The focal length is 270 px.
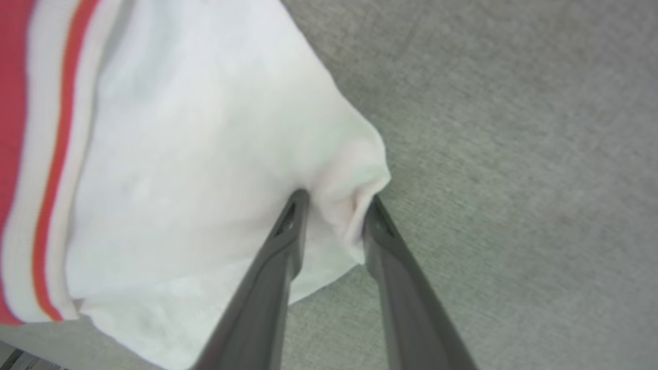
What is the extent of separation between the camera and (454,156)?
0.084 meters

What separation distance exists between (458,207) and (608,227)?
2.52 inches

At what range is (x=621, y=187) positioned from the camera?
0.301 feet

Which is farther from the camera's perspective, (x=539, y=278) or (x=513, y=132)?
(x=539, y=278)

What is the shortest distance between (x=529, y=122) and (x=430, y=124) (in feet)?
0.105

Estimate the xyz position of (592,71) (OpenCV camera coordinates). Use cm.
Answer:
(7.9, -3.4, 7.6)

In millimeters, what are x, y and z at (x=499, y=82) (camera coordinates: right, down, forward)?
(50, -30, 76)

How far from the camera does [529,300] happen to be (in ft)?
0.360

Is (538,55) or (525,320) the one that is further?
(525,320)

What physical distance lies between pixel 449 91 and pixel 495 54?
0.61 inches

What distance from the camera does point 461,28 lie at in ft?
0.232

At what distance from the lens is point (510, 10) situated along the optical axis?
0.069 meters

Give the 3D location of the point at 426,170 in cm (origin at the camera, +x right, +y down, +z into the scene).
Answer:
(3.1, -0.5, 8.6)

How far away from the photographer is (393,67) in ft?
0.246

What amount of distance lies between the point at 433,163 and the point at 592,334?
12.2 centimetres

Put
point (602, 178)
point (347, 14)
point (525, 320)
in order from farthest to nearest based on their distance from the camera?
1. point (525, 320)
2. point (602, 178)
3. point (347, 14)

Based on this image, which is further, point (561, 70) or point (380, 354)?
point (380, 354)

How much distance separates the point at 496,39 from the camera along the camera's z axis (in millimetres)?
72

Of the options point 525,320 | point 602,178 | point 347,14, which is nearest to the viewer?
point 347,14

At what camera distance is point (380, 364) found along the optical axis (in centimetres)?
12.4

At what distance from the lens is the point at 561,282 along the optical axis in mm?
107

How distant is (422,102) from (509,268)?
0.076m
